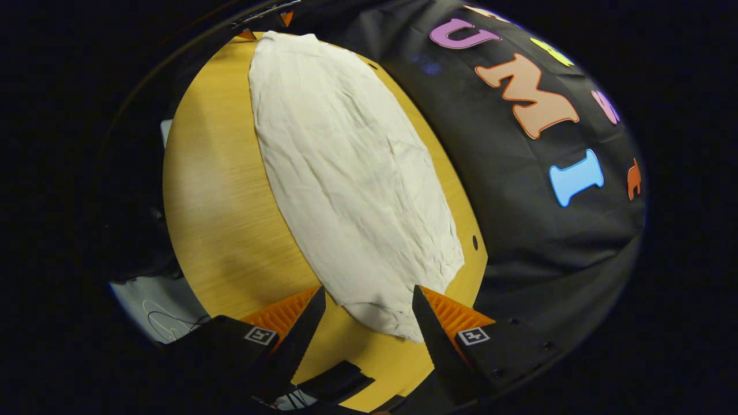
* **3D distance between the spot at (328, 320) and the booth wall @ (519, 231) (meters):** 0.78
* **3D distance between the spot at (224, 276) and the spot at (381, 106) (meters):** 0.46
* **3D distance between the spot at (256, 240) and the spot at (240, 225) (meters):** 0.02
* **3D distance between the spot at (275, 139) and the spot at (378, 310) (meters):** 0.26
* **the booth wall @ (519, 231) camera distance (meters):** 0.57
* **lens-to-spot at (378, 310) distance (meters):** 0.20
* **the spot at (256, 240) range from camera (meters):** 0.14
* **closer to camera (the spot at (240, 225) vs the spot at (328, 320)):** spot at (240, 225)
